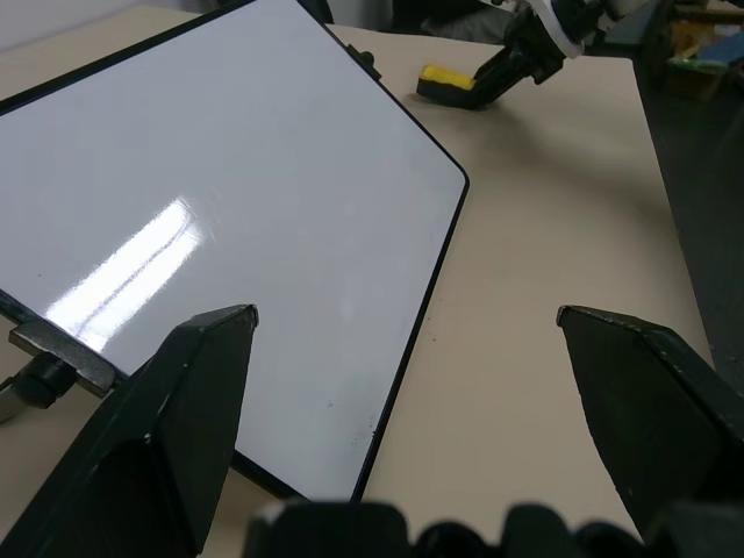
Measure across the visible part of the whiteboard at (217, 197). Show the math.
Physical span ≈ 19.5 cm
Edges: (55, 87), (416, 332)
Apparent span = √((416 - 55)² + (332 - 87)²) = 436 px
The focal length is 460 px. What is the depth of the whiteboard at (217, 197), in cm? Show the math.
Depth = focal length × physical span / apparent span = 460 × 19.5 / 436 = 20.6 cm
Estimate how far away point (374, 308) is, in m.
0.238
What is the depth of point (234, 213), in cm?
20.8
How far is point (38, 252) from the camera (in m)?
0.151
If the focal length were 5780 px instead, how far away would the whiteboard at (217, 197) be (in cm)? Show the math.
Depth = focal length × physical span / apparent span = 5780 × 19.5 / 436 = 258.5 cm
